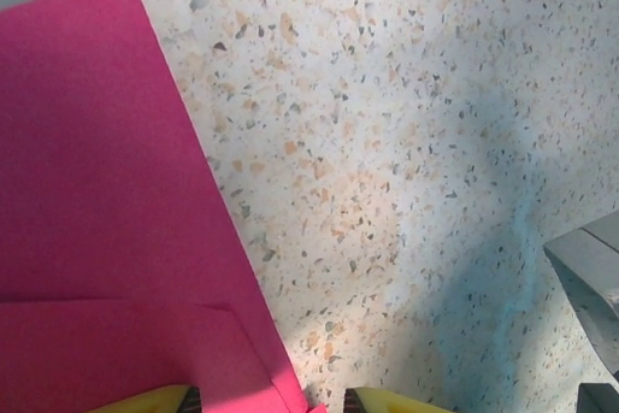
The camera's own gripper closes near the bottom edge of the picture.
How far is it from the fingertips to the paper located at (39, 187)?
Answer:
6 cm in a straight line.
